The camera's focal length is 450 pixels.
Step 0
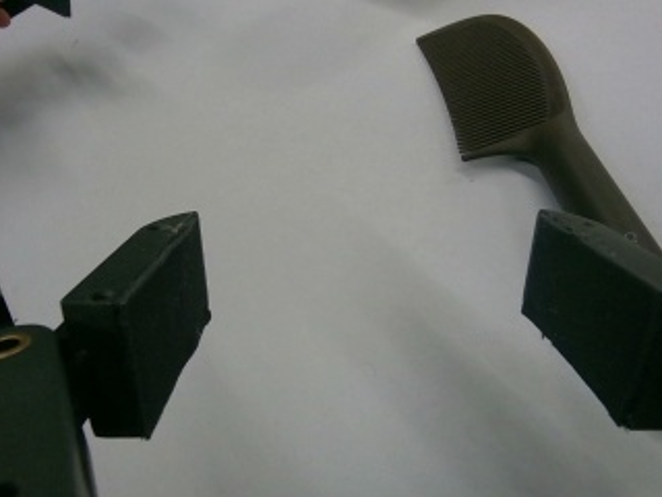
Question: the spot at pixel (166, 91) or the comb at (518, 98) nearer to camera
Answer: The comb at (518, 98).

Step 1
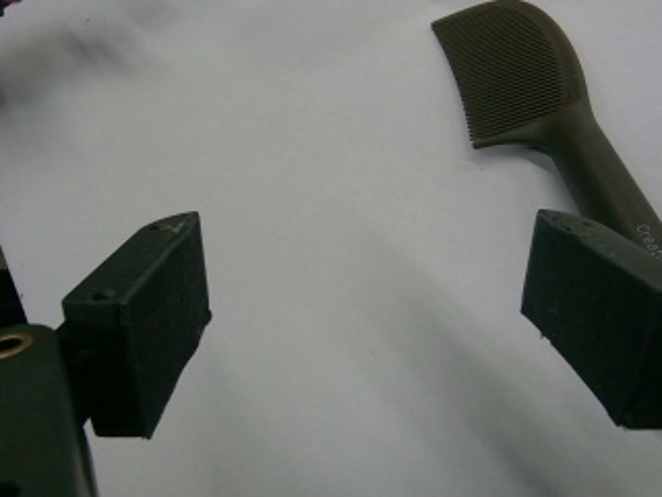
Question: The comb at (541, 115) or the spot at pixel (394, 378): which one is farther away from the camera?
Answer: The comb at (541, 115).

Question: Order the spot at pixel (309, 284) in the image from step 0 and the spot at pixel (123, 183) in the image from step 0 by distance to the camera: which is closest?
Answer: The spot at pixel (309, 284) in the image from step 0.

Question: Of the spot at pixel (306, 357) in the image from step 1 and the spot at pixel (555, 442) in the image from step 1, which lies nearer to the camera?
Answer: The spot at pixel (555, 442) in the image from step 1.

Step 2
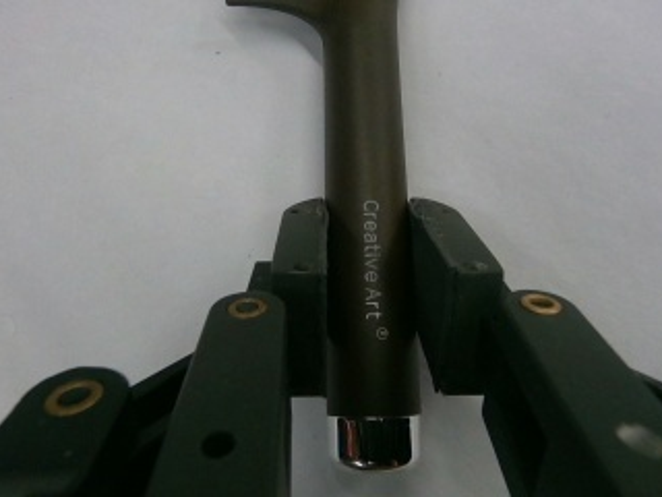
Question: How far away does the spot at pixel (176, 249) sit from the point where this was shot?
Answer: About 4.5in.

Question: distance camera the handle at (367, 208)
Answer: About 3.6in.

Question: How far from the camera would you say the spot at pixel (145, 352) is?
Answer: About 4.2in.

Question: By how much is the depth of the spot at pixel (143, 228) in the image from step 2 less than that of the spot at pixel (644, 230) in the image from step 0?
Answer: 0.9in.

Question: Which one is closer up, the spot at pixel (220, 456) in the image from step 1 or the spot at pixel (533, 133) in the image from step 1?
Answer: The spot at pixel (220, 456) in the image from step 1.

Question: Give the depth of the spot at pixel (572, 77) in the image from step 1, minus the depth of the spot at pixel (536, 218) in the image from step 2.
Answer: 2.9in.

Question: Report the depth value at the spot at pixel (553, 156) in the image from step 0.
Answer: About 6.6in.

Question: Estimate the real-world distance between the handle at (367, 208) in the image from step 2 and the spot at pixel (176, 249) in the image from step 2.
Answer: About 2.0in.

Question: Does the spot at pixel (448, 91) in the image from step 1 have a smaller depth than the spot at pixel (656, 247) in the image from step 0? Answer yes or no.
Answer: No.

